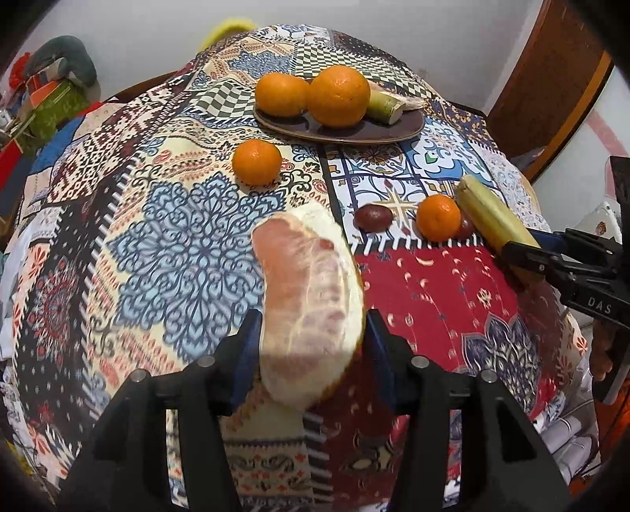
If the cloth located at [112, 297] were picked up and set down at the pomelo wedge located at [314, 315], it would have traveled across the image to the right.
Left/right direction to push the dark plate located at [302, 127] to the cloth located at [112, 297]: left.
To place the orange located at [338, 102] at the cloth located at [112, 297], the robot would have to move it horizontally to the left in the image.
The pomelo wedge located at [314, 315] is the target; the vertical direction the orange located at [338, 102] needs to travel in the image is down.
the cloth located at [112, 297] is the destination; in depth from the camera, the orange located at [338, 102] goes closer
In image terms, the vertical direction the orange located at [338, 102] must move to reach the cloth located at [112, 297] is down.
